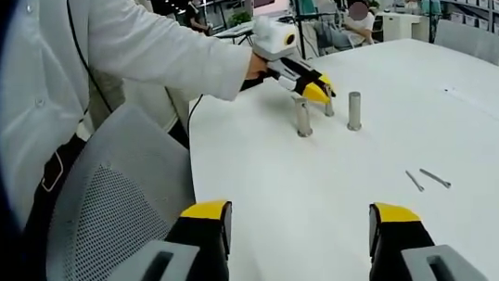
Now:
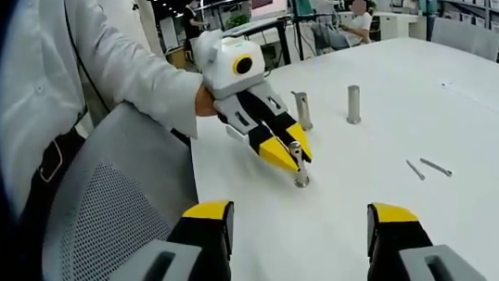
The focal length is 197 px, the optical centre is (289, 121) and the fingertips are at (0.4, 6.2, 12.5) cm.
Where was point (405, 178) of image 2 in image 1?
[404, 188]
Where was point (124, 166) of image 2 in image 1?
[124, 168]
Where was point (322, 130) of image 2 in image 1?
[322, 136]
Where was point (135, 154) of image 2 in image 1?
[136, 155]
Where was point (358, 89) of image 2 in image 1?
[359, 95]
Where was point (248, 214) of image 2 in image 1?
[246, 216]
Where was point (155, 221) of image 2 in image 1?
[154, 223]
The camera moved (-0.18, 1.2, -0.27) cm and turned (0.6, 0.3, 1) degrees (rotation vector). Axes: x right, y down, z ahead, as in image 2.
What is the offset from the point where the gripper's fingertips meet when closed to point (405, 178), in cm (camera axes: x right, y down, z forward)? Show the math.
In image 1: (404, 188)
Lens distortion: too large to triangulate
Depth ≈ 21.0 cm
Right of the camera ≈ 14.6 cm
Down from the camera ≈ 7.2 cm
From the fingertips = (right, down, depth) − fingertips = (14.6, 7.2, 21.0) − (0.4, 6.2, 12.5) = (14.2, 1.0, 8.5) cm
If I closed now, would that point be between the fingertips? no
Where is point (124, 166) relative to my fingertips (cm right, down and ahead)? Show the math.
In image 1: (124, 168)
Lens distortion: too large to triangulate
Depth ≈ 19.3 cm
Right of the camera ≈ -22.6 cm
Down from the camera ≈ 6.2 cm
From the fingertips = (right, down, depth) − fingertips = (-22.6, 6.2, 19.3) − (0.4, 6.2, 12.5) = (-23.0, 0.0, 6.8) cm
If I closed now, would that point be between the fingertips? no
